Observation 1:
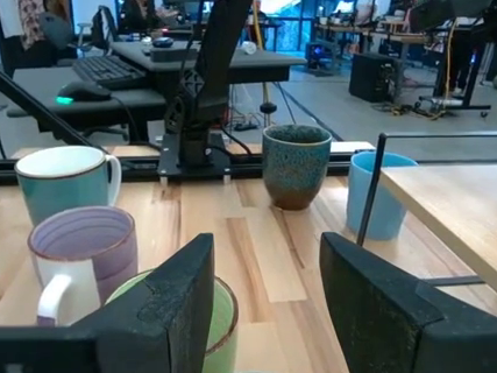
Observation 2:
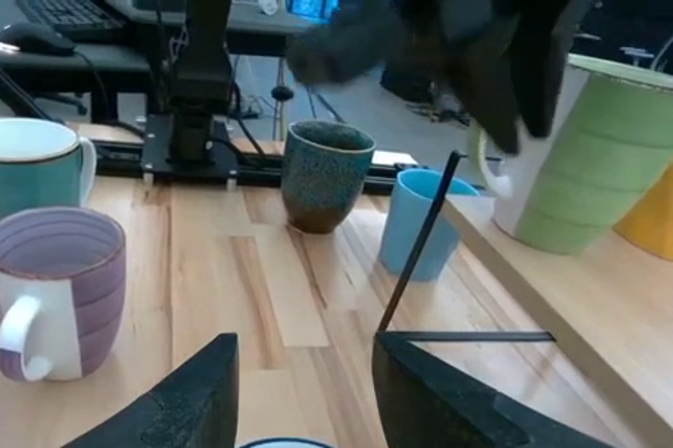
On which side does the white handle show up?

left

